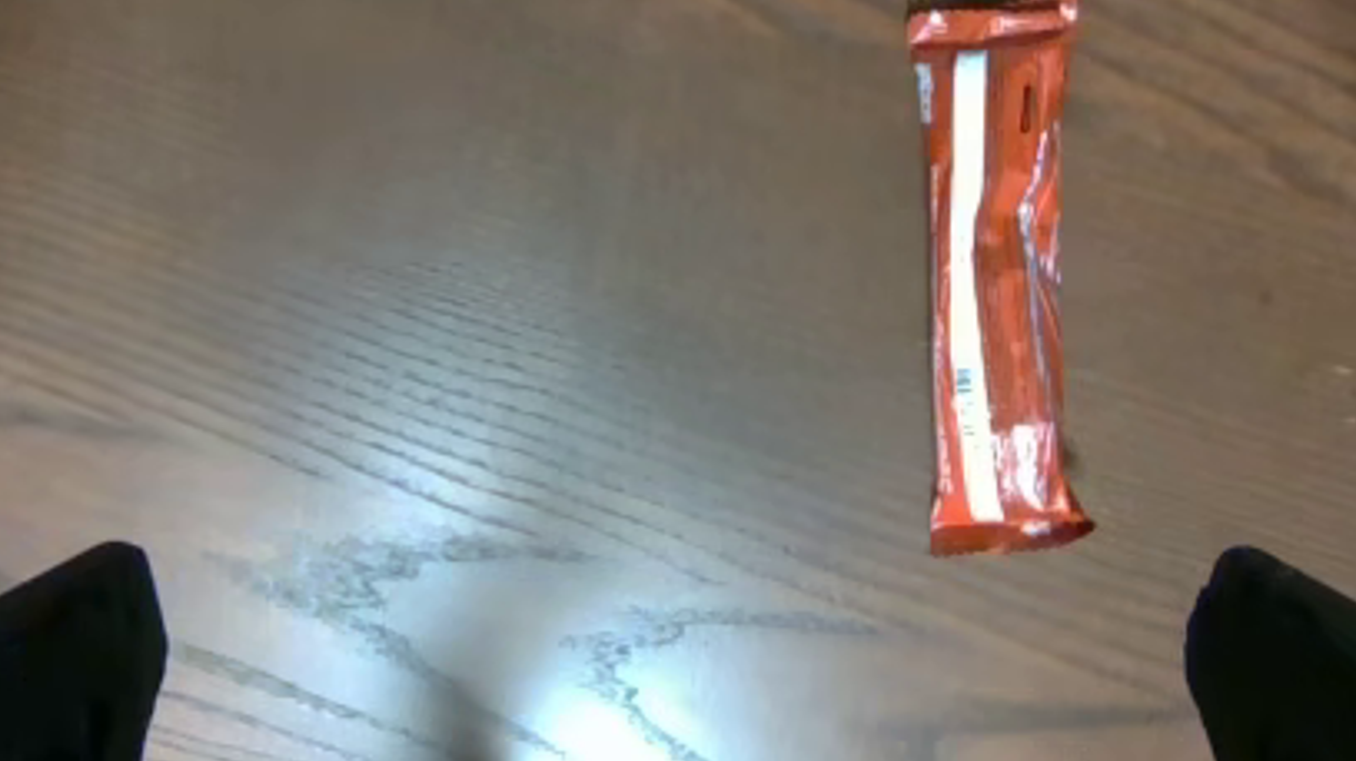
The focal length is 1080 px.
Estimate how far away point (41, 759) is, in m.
0.081
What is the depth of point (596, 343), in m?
0.359
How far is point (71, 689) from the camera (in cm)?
8.2
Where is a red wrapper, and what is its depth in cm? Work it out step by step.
Location: (992, 54)
Endpoints: (991, 10), (1008, 548)
Apparent size = √((1008 - 991)² + (548 - 10)²) = 538 px
Actual size ≈ 17.8 cm
Distance = focal length · actual size / apparent size = 1080 · 17.8 / 538 = 35.7 cm
